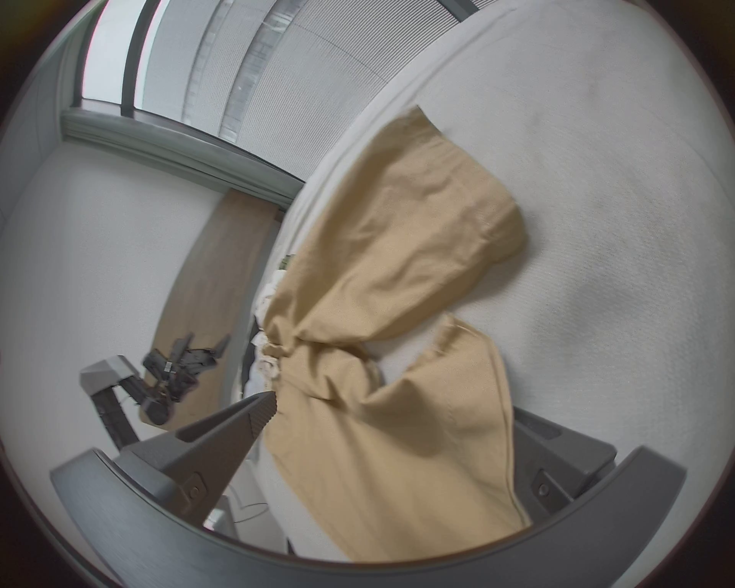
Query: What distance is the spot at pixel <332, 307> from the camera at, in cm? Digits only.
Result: 18.9
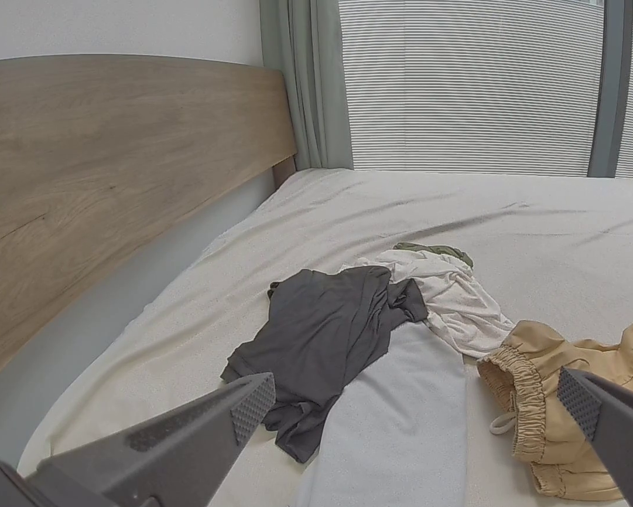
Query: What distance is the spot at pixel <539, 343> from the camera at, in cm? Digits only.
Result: 27.8
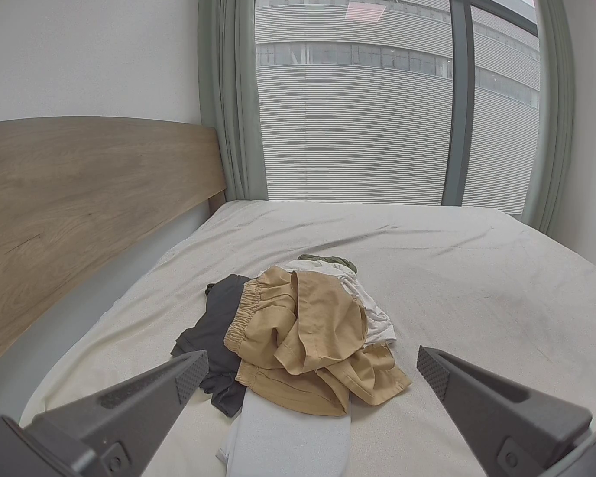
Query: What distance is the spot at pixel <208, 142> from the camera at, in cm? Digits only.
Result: 116.4
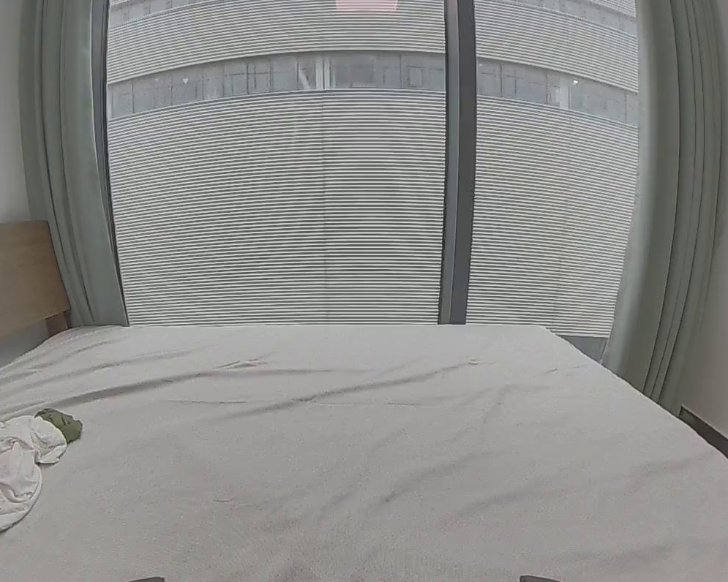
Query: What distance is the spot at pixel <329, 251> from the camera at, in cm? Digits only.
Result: 153.3
